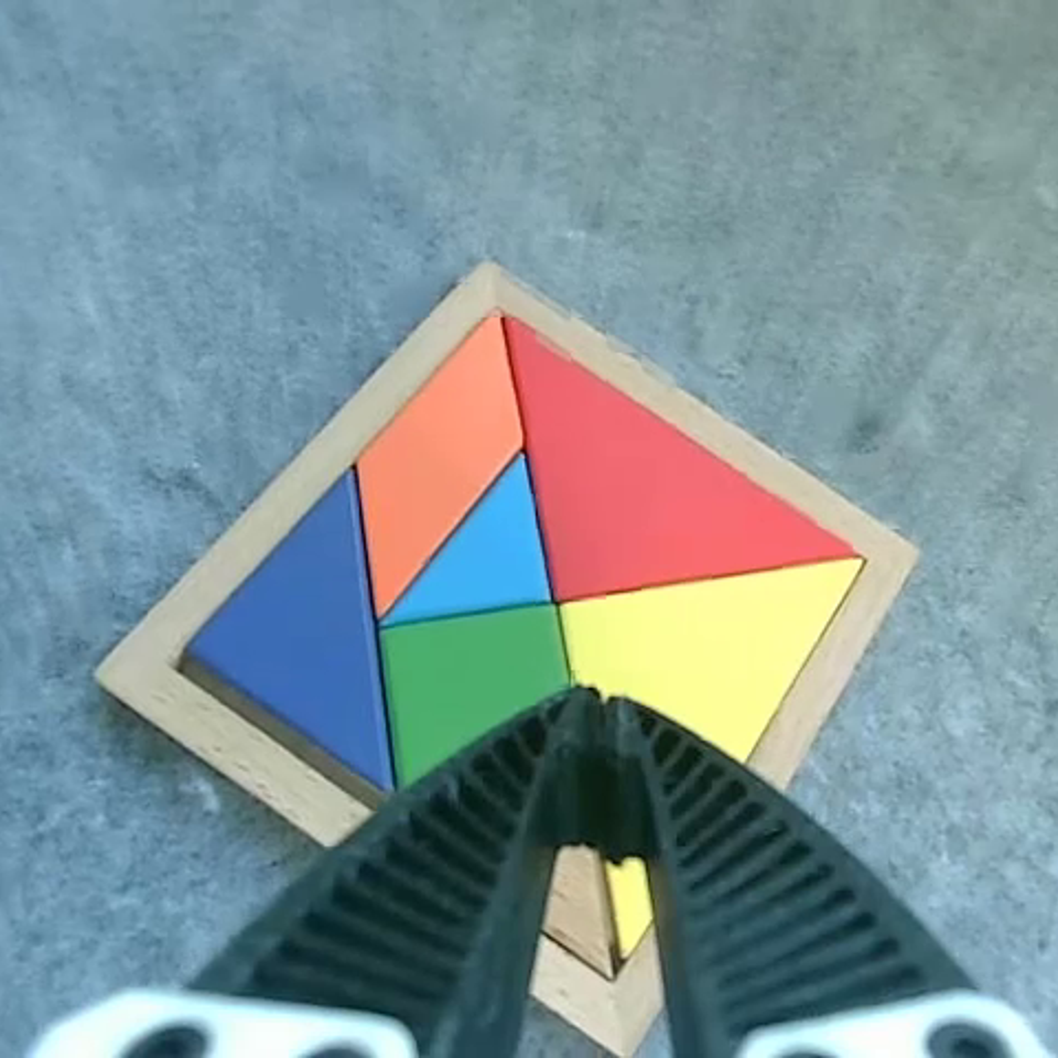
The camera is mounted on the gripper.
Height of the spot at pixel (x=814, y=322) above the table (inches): 0.0
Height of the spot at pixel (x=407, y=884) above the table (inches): 4.2
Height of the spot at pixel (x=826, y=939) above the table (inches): 4.6
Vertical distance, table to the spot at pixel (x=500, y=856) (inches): 4.0
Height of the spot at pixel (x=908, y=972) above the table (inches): 4.8
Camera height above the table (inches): 8.0
